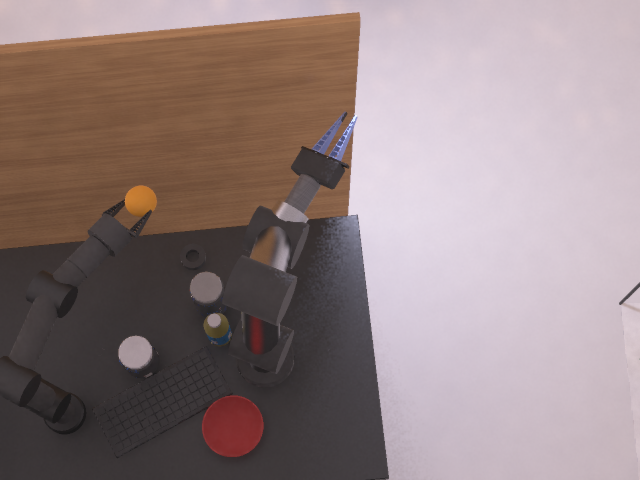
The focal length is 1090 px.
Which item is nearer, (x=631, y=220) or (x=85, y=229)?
(x=85, y=229)

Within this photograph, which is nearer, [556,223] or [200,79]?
[200,79]

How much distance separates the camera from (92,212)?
3.050 metres

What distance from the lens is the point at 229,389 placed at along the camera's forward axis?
2.532 metres

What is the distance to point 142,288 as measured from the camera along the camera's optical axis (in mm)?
2623

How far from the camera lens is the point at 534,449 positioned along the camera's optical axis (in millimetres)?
3184

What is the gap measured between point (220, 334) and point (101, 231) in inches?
15.64

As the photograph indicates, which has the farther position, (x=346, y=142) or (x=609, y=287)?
(x=609, y=287)

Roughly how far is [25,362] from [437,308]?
1524 millimetres

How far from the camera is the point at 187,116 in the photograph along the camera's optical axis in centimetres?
252.0

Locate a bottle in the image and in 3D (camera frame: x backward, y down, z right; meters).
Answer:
[217,329], at (-2.467, 0.203, -0.232)

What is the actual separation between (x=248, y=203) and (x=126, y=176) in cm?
41.5

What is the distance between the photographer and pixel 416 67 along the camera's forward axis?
3572 mm

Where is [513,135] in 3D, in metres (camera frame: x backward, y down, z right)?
(-3.495, -0.336, 0.622)

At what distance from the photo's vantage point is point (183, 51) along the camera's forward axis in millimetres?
2225

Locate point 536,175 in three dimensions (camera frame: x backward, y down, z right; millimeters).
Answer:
(-3452, -205, 687)

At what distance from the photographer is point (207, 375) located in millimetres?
2542

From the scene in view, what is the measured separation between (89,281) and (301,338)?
53.2 centimetres
